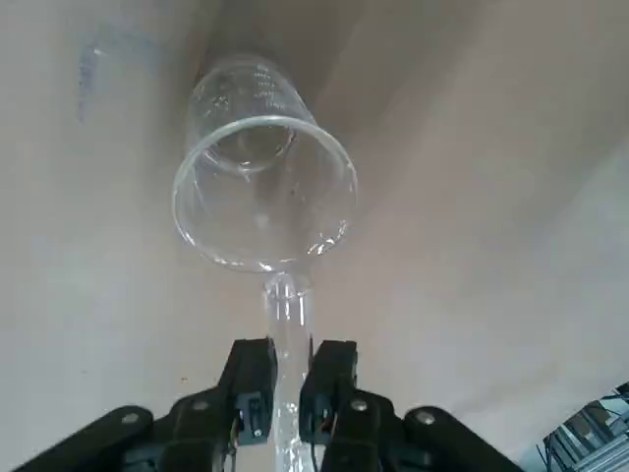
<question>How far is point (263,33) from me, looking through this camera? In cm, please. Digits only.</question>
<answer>20.7</answer>
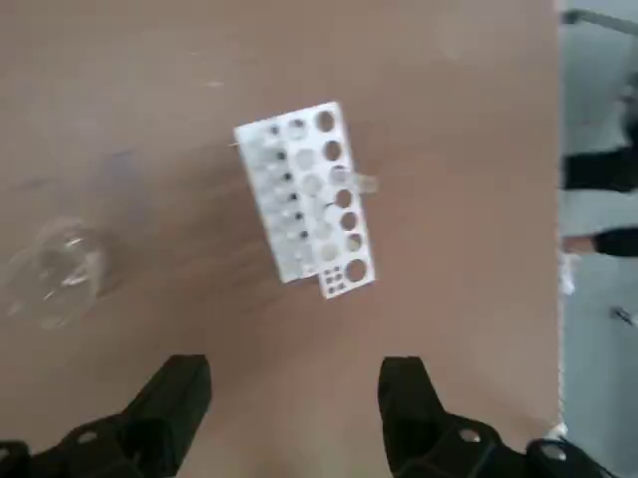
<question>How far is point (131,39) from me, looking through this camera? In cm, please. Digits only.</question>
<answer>41.4</answer>
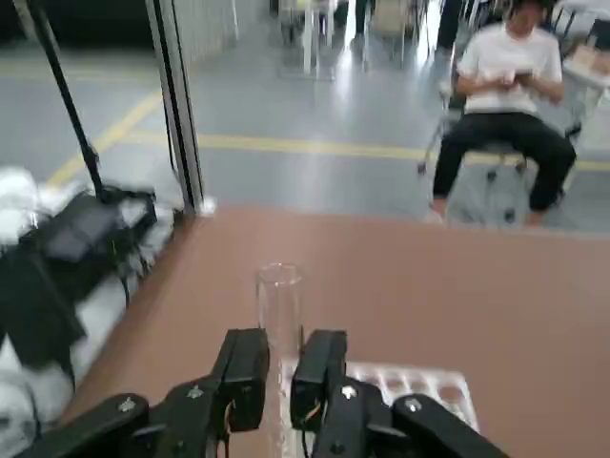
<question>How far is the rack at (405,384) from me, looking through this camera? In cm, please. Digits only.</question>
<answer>42.9</answer>
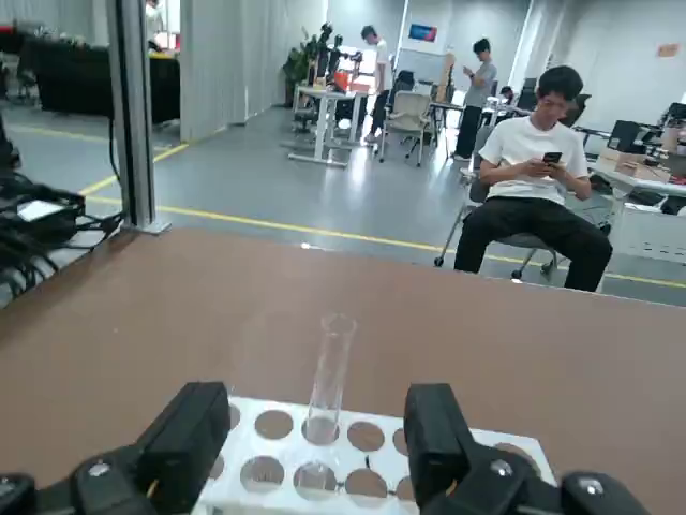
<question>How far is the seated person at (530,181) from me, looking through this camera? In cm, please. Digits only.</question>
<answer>200.2</answer>
